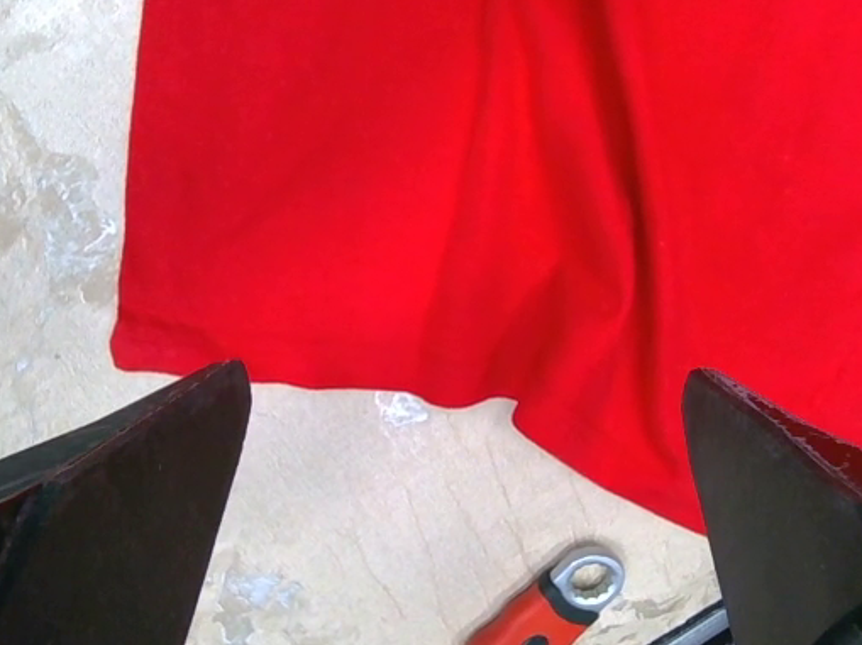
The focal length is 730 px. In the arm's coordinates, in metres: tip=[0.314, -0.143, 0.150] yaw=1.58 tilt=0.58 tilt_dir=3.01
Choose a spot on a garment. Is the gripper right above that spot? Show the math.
Garment: at (608, 119)
Where the gripper would land: (447, 228)
Error right in the picture ≈ 0.060 m
Error up in the picture ≈ 0.041 m
Picture right, in the arm's axes = (cos(yaw), sin(yaw)) = (cos(1.58), sin(1.58)) = (-0.009, 1.000)
Picture up, in the arm's axes = (-sin(yaw), cos(yaw)) = (-1.000, -0.009)
Move = error right * picture right + error up * picture up = 0.060 * (-0.009, 1.000) + 0.041 * (-1.000, -0.009) = (-0.042, 0.060) m
New position = tip + move = (0.314, -0.143) + (-0.042, 0.060) = (0.272, -0.083) m
Length of the move = sqrt((-0.042)^2 + 0.060^2) = 0.073 m
Lined up (within 0.02 m)? 0.073 >= 0.02, so no
